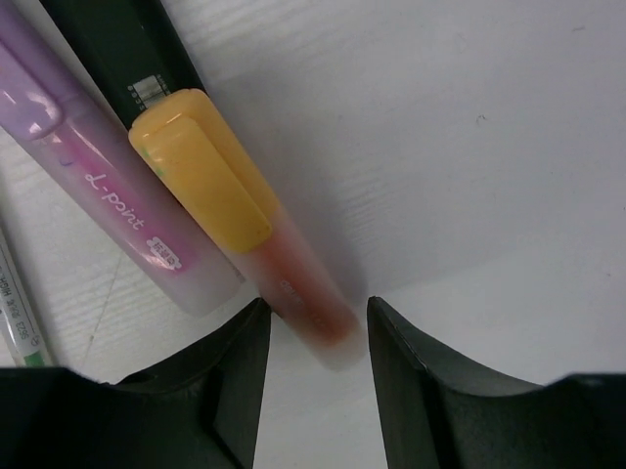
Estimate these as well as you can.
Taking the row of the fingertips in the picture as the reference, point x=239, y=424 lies below it.
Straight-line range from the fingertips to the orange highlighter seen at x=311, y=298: 19 millimeters.
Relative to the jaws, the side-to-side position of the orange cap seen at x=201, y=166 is 30 millimeters left.
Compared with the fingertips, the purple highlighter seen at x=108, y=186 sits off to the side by 62 millimeters left.
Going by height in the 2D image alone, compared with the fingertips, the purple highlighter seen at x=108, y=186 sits higher.
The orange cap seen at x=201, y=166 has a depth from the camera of 100 millimeters.
